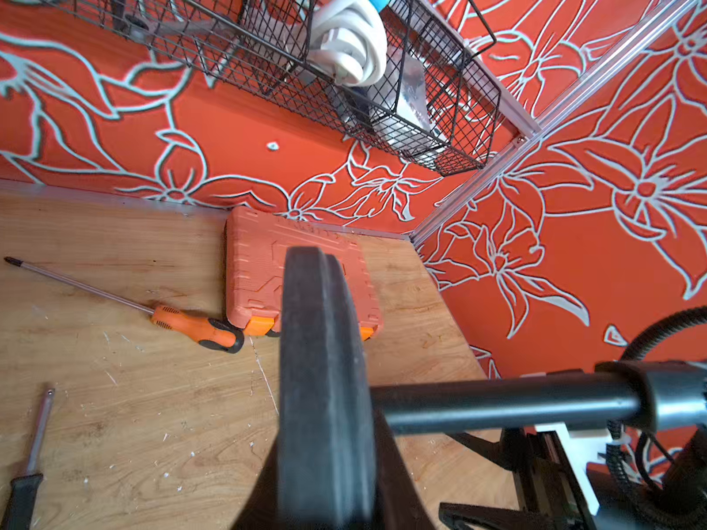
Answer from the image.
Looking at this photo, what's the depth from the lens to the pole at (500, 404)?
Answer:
11.6 cm.
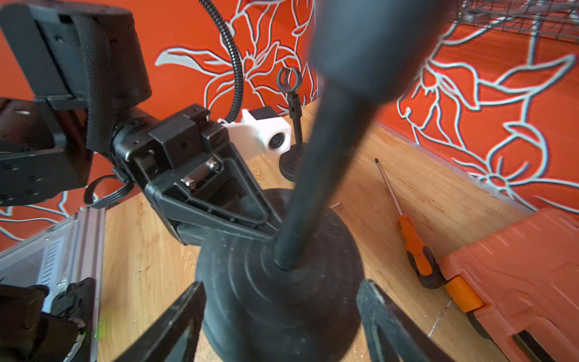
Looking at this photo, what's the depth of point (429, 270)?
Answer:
29.1 cm.
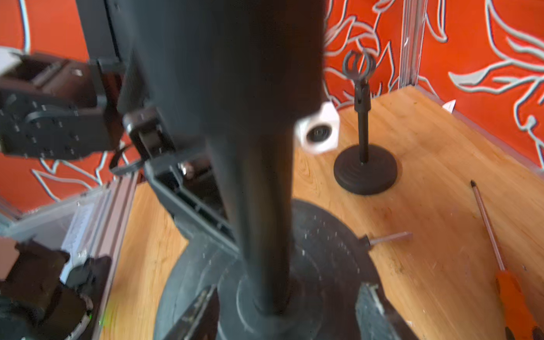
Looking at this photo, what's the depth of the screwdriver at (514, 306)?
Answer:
27.7 cm.
